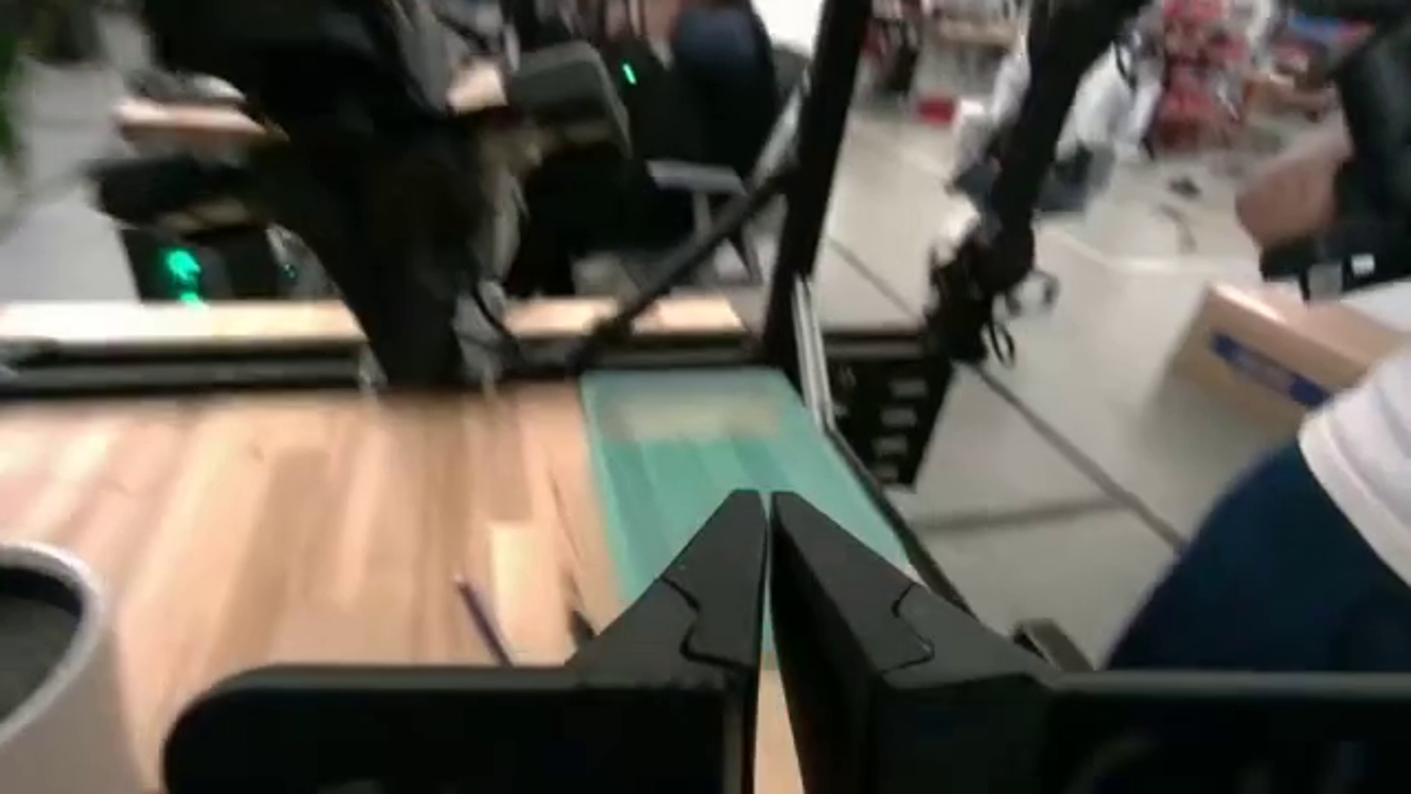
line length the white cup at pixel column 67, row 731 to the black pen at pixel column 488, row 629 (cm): 22.3
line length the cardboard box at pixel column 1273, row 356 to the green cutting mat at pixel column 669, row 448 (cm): 294.3
